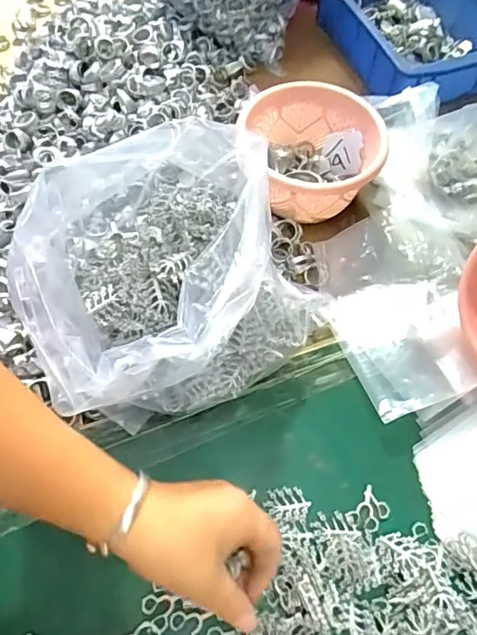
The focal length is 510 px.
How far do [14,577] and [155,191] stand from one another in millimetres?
307

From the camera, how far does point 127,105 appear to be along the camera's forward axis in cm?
56.8

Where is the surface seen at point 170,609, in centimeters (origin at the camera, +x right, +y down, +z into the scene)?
(-4.9, 20.9, 36.9)

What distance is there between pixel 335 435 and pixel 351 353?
7.7 centimetres

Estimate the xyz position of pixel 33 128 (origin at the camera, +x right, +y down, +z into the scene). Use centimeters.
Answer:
(-22.6, -20.9, 57.2)

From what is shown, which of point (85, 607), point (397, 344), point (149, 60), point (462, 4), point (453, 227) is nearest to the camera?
point (85, 607)

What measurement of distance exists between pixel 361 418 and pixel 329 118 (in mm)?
328

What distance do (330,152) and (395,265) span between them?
0.147m

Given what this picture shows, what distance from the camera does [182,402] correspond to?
0.415 meters

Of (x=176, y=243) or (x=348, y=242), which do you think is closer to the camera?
(x=176, y=243)

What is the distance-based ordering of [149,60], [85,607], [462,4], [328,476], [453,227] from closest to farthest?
[85,607], [328,476], [453,227], [149,60], [462,4]

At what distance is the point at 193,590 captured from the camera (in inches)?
11.69

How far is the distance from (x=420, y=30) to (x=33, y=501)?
729 millimetres

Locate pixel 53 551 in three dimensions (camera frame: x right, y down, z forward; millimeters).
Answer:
(-138, 175, 386)

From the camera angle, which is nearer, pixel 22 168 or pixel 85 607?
pixel 85 607

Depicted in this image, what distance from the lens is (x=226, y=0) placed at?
62.6 centimetres

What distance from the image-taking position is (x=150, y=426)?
16.89 inches

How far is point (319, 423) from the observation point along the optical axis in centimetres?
44.2

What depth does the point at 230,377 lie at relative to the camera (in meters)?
0.412

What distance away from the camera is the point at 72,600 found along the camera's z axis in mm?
372

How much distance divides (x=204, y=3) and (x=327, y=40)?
176 millimetres

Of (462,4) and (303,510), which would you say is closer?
(303,510)

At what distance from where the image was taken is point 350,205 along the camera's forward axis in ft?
1.797
